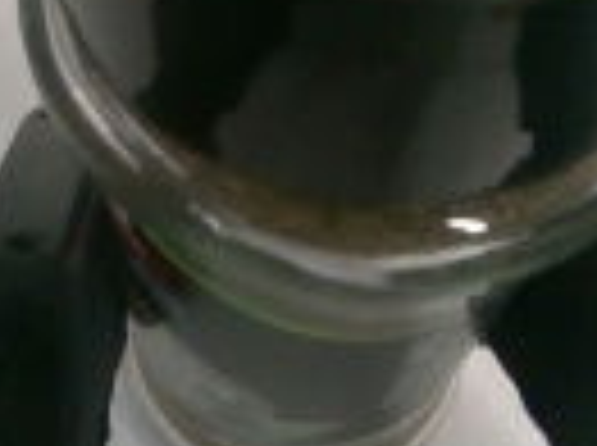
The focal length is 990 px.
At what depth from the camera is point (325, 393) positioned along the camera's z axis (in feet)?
0.26

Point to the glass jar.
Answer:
(348, 134)

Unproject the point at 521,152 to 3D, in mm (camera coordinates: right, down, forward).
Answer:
(12, -4, 55)

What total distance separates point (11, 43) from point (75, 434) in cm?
8.9

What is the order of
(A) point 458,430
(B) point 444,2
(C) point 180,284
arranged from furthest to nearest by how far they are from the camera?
(A) point 458,430 > (C) point 180,284 > (B) point 444,2

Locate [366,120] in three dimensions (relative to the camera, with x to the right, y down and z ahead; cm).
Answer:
(0.3, -0.5, 5.0)

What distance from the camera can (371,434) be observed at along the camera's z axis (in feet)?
0.31

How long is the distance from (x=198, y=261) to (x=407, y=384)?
0.090 ft

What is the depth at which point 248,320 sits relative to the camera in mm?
68

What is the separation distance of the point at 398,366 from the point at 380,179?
2.5cm

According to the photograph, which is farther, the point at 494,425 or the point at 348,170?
the point at 494,425

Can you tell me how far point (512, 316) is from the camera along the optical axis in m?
0.09

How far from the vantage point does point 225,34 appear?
4.6cm

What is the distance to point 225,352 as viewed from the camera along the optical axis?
7.6cm

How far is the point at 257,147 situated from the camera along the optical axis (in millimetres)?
54

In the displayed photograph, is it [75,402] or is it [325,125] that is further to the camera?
[75,402]

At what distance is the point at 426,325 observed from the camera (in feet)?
0.22

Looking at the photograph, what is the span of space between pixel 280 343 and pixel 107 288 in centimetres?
1.9
